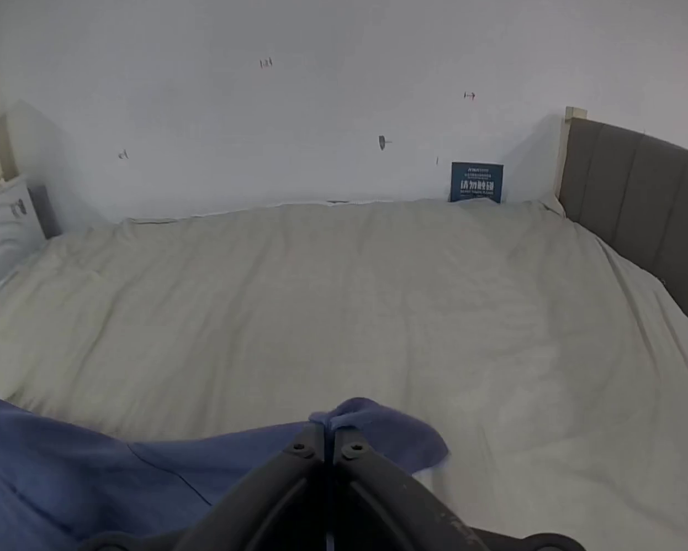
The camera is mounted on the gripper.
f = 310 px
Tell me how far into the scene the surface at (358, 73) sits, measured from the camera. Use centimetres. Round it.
roughly 82cm
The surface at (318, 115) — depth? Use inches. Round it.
roughly 35in
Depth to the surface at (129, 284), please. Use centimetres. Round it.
roughly 59cm
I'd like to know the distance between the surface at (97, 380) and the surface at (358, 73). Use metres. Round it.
roughly 0.98m
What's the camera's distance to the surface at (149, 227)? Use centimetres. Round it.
roughly 92cm
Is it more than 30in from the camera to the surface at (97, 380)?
no
